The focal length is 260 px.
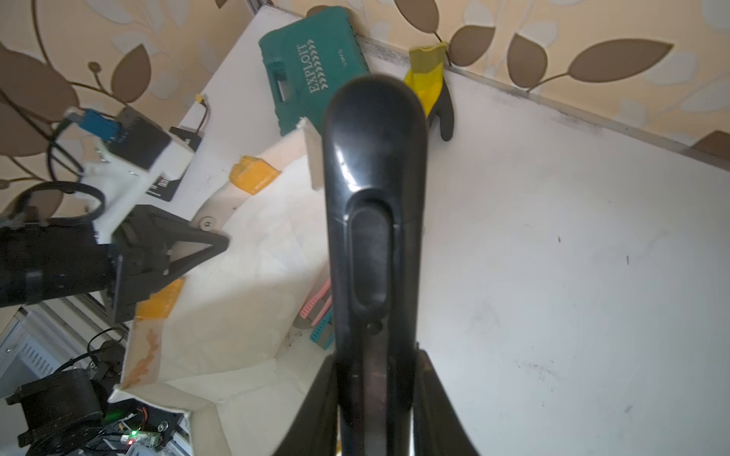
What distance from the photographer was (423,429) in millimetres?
62

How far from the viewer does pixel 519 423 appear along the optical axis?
35.9 centimetres

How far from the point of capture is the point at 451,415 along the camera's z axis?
60 millimetres

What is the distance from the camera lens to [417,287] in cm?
7.4

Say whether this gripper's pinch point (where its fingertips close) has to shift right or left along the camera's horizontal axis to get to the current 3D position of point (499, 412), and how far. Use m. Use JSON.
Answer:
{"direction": "right", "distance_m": 0.190}

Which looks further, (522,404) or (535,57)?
(535,57)

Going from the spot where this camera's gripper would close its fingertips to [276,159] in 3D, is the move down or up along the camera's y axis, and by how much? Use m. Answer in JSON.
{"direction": "up", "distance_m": 0.115}

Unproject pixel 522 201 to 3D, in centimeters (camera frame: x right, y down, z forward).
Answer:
(26.5, -3.8, 43.4)

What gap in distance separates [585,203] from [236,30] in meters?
0.872

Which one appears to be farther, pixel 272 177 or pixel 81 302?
pixel 81 302

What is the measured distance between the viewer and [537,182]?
438 millimetres

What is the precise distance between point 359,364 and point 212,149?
0.593 metres

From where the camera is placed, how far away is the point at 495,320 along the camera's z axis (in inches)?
15.51

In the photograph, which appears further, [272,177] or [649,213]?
[649,213]

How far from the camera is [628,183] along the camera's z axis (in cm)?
42.0

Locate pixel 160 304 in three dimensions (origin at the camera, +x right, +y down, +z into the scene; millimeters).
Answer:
(-207, 74, 256)

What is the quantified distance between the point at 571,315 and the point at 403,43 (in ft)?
1.789

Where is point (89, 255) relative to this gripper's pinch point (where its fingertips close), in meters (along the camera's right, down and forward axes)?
(-0.212, -0.029, 0.100)

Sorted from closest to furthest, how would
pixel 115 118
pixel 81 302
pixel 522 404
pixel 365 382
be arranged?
pixel 365 382
pixel 115 118
pixel 522 404
pixel 81 302

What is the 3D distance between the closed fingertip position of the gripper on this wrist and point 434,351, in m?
0.344

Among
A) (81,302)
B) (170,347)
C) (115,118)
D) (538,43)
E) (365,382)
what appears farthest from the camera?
(81,302)

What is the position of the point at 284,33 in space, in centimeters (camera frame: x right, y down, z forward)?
(-16.5, -36.3, 51.7)

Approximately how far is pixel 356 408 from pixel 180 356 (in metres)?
0.286

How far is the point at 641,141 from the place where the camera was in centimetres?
43.7

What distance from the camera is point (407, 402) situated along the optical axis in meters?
0.080

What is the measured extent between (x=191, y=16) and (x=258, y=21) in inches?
6.87

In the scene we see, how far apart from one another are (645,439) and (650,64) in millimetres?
488
